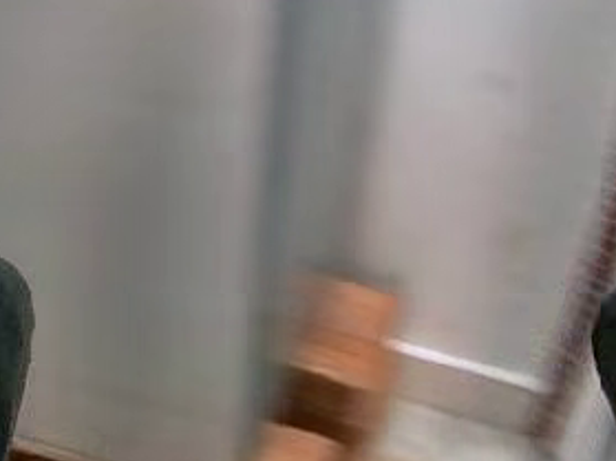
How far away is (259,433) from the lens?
83.4 centimetres

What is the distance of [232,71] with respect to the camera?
565mm

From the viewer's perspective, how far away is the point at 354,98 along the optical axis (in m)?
0.899

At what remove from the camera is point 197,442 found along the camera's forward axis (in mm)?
768

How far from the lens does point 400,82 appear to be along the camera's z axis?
1033 millimetres

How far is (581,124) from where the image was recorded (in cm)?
100.1

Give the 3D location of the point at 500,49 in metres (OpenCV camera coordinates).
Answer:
(0.206, -0.196, 0.987)

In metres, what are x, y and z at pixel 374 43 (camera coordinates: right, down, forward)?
(0.067, -0.196, 0.944)

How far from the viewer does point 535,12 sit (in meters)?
0.961

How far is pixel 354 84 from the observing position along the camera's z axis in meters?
0.874

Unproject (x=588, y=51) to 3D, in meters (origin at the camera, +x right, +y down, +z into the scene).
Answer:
(0.293, -0.188, 0.965)

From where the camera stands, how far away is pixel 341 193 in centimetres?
98.3
